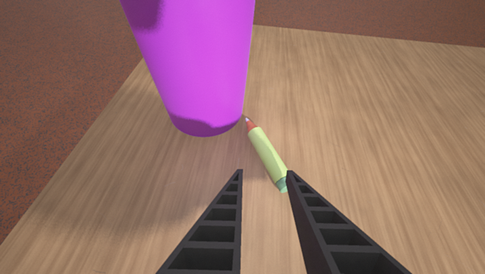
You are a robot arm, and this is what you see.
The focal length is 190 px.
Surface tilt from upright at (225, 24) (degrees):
1
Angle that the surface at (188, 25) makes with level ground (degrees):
89
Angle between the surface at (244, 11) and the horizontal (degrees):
89
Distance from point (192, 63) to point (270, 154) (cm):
11
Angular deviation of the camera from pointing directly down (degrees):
37
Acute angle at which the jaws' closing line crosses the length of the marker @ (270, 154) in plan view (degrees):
65
